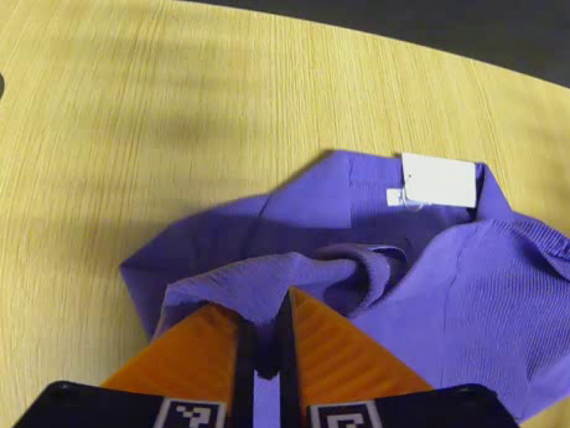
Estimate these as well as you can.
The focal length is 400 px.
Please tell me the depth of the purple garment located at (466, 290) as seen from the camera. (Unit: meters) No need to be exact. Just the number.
0.33

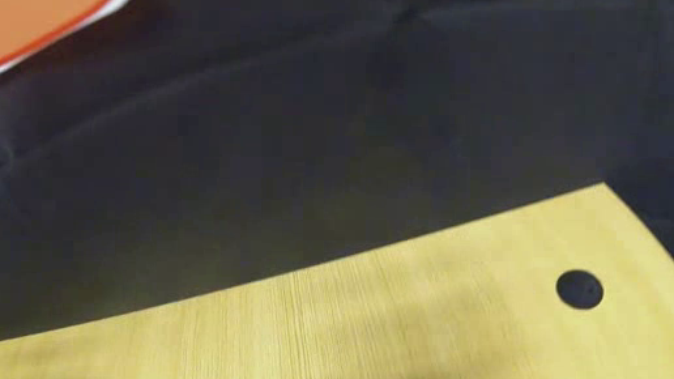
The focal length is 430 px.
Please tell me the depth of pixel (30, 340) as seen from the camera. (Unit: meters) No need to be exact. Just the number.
0.48

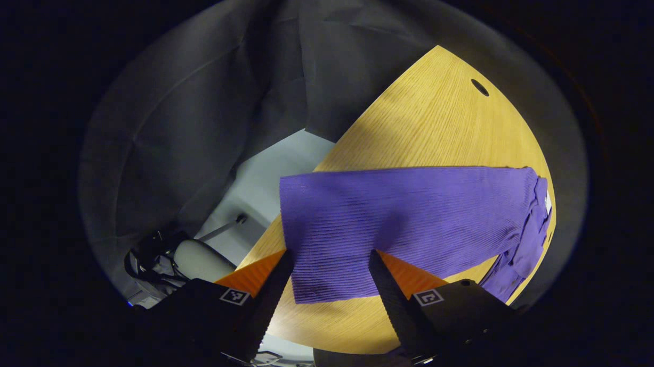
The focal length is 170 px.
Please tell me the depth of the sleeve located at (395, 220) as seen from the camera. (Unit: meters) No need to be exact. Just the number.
0.13

